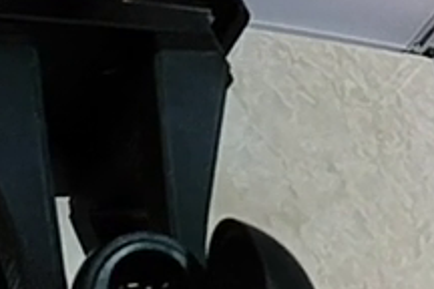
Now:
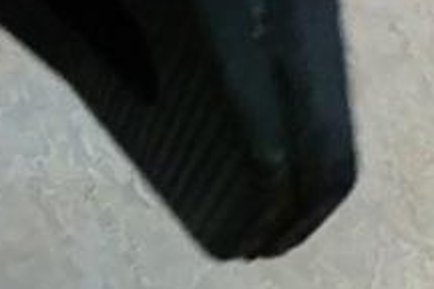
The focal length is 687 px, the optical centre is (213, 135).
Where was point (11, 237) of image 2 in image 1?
out of view
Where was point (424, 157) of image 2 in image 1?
[358, 286]
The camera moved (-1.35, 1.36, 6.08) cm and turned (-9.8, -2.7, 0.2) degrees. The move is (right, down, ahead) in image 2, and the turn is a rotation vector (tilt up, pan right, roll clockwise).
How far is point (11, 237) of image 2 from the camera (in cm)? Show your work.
In image 1: out of view, so can't triangulate
Depth ~ 39.5 cm
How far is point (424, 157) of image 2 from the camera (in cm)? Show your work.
In image 1: (358, 286)
Lens distortion: too large to triangulate
Depth ~ 52.7 cm
